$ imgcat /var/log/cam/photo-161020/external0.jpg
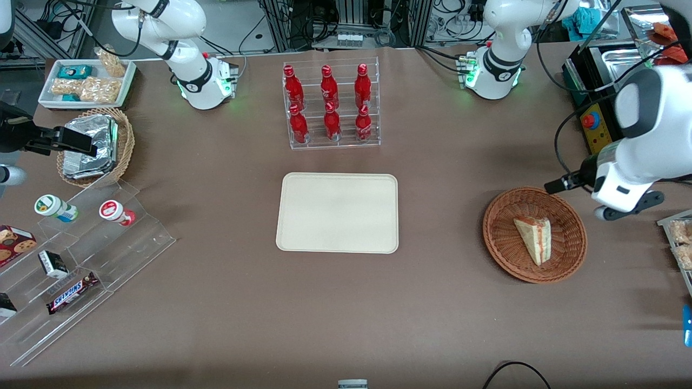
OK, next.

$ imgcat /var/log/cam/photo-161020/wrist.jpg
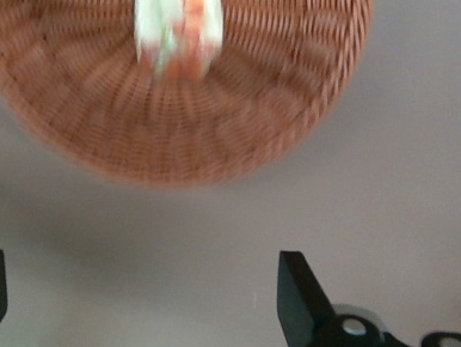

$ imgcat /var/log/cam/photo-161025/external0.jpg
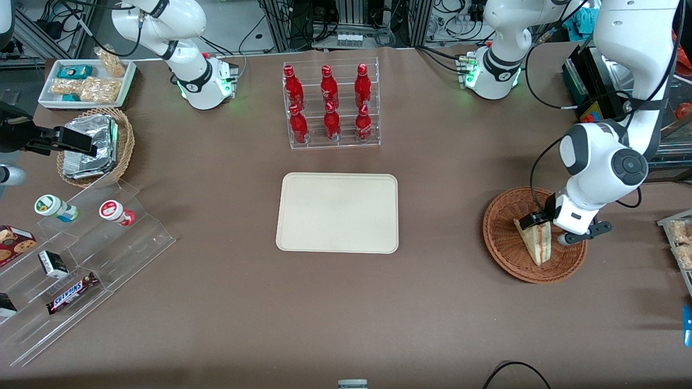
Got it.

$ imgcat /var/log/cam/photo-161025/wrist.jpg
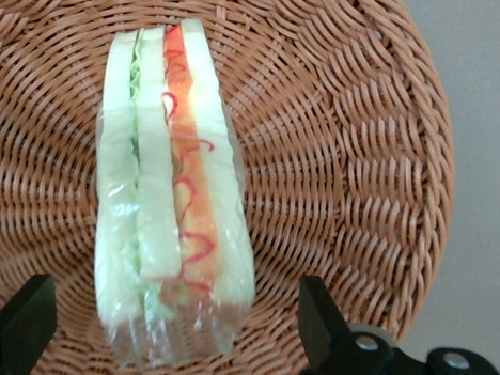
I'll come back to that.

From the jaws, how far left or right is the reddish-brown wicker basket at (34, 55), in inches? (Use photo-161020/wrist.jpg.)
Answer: left: 4.2 inches
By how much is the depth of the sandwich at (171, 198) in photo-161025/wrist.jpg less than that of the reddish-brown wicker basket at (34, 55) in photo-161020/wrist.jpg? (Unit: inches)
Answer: 9.7 inches
